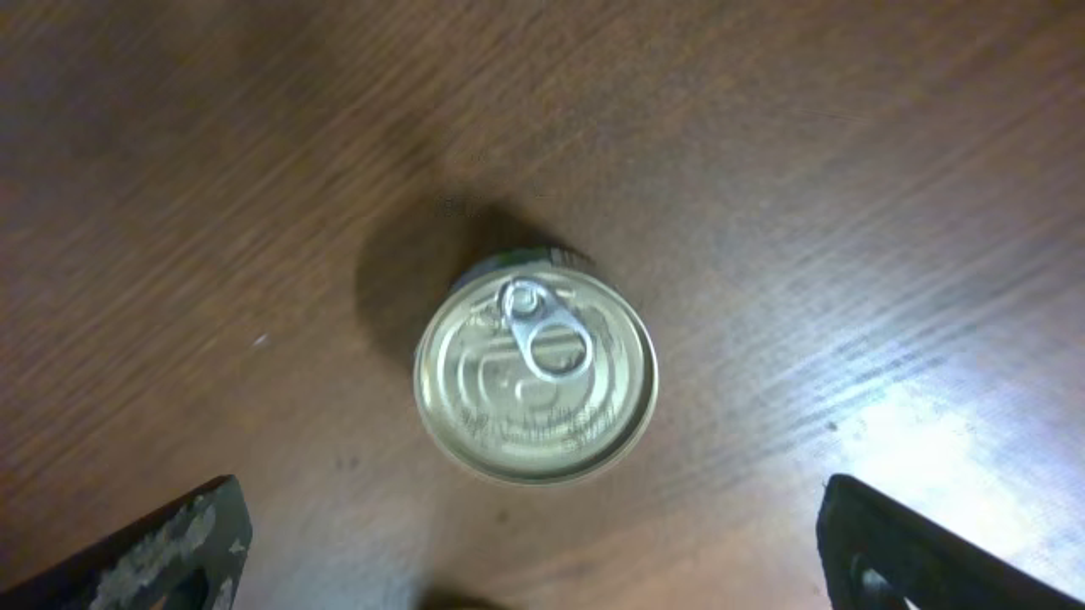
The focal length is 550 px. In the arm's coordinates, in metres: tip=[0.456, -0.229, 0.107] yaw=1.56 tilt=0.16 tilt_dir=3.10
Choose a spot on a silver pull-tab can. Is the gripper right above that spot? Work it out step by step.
Silver pull-tab can: at (536, 371)
Going straight down, the gripper lands at: (537, 349)
Gap right in the image ≈ 0.000 m
Gap up in the image ≈ -0.007 m
Image right, in the arm's axes = (cos(yaw), sin(yaw)) = (cos(1.56), sin(1.56)) = (0.011, 1.000)
Image up, in the arm's axes = (-sin(yaw), cos(yaw)) = (-1.000, 0.011)
Move = gap right × image right + gap up × image up = 0.000 × (0.011, 1.000) + (-0.007) × (-1.000, 0.011) = (0.007, 0.000) m
New position = tip + move = (0.456, -0.229) + (0.007, 0.000) = (0.463, -0.229) m
Length of the move = √(0.007² + 0.000²) = 0.007 m
Lined up (within 0.02 m)? 0.007 < 0.02, so yes
